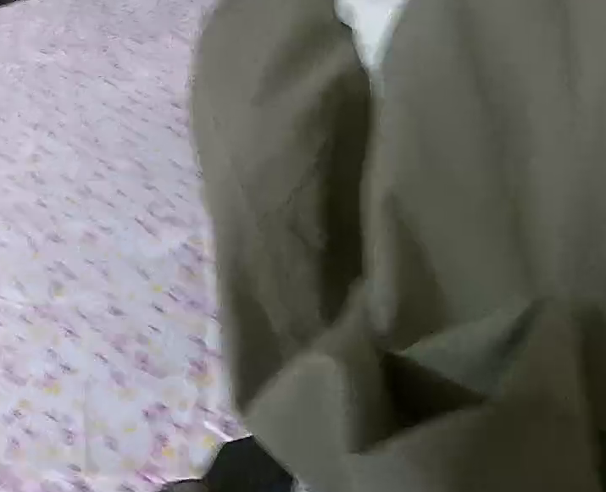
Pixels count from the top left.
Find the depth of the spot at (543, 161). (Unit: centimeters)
11 centimeters
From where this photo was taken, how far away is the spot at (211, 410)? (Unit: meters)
0.15 meters
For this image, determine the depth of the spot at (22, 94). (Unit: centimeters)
30 centimeters
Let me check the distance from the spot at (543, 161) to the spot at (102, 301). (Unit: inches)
6 inches
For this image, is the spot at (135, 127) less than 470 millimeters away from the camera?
Yes
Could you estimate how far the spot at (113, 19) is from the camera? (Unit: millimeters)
368 millimeters
